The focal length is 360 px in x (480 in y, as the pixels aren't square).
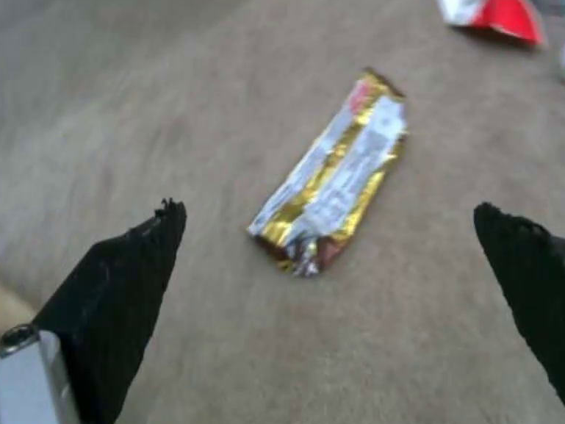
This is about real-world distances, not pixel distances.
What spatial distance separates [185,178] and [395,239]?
0.199 meters

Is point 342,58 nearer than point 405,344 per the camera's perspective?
No

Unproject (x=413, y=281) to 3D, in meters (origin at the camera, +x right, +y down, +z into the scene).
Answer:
(0.111, 0.044, 0.296)

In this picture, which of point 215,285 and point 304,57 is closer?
point 215,285

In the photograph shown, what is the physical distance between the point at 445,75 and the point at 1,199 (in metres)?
0.455

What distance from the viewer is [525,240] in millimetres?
95

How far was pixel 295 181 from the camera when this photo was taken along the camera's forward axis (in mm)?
328

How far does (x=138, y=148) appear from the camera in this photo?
0.358 metres

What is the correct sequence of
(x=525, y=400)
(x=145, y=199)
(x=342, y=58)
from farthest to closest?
(x=342, y=58), (x=145, y=199), (x=525, y=400)

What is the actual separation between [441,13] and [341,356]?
1.151ft

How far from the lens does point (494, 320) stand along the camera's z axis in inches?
11.07

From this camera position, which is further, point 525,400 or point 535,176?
point 535,176

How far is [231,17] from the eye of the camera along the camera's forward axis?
43.6cm

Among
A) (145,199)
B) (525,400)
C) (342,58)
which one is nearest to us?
(525,400)

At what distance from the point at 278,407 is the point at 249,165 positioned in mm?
168

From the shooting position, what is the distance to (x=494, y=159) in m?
0.346

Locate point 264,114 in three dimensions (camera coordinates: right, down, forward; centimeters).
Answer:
(-1.8, -7.6, 37.3)

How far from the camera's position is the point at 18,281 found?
0.999 ft

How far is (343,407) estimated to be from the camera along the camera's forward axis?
25.9cm

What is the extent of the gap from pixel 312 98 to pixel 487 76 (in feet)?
0.661

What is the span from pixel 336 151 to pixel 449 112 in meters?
0.133

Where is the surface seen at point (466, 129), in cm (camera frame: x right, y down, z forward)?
(19.1, -6.4, 36.1)

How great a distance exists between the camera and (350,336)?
28.0cm
